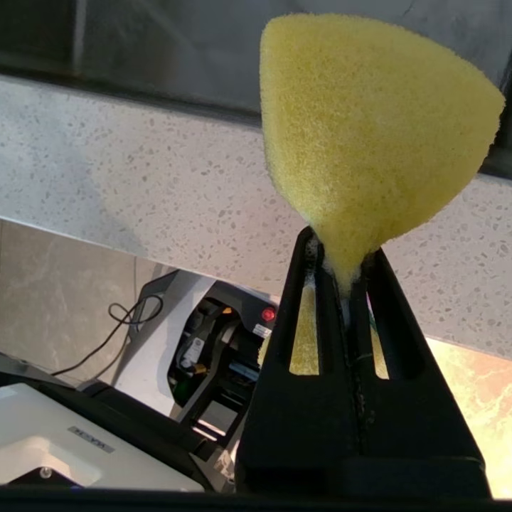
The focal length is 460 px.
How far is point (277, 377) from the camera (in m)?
0.085
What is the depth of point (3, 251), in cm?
144.4
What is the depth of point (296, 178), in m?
0.109
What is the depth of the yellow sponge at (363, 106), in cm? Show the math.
True span ≈ 5.2 cm
Opposite edges: (275, 186), (435, 43)
Span in the image = √((435 - 275)² + (186 - 43)²) = 215 px
Depth = focal length · true span / span in the image = 460 · 5.2 / 215 = 11.1 cm
